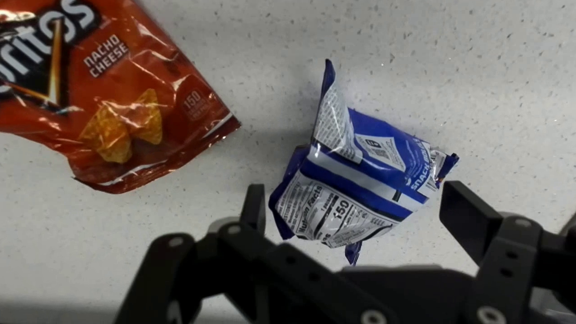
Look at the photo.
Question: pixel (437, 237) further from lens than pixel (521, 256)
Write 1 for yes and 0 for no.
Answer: 1

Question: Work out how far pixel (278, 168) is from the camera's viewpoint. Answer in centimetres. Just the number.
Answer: 27.7

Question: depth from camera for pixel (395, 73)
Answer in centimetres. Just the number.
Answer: 22.0

